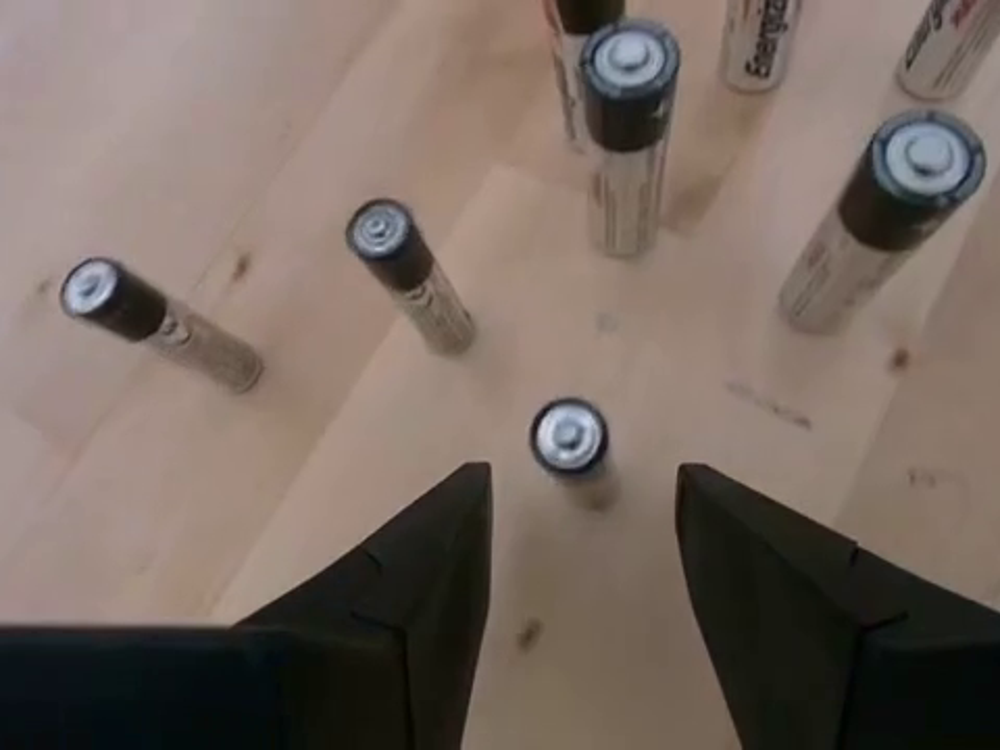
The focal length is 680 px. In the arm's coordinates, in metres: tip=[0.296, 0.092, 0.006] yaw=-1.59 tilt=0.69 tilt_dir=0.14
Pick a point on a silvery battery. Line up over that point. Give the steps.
Silvery battery: at (384, 236)
Spot straight below the gripper: (592, 499)
Offset right in the image ≈ -0.029 m
Offset up in the image ≈ 0.034 m
Image right, in the arm's axes = (cos(yaw), sin(yaw)) = (cos(-1.59), sin(-1.59)) = (-0.019, -1.000)
Image up, in the arm's axes = (-sin(yaw), cos(yaw)) = (1.000, -0.019)
Move = offset right × image right + offset up × image up = -0.029 × (-0.019, -1.000) + 0.034 × (1.000, -0.019) = (0.035, 0.028) m
Target = tip + move = (0.296, 0.092) + (0.035, 0.028) = (0.331, 0.120) m
Length of the move = √(0.035² + 0.028²) = 0.045 m
Lined up to begin with (within 0.02 m)? 0.045 ≥ 0.02, so no
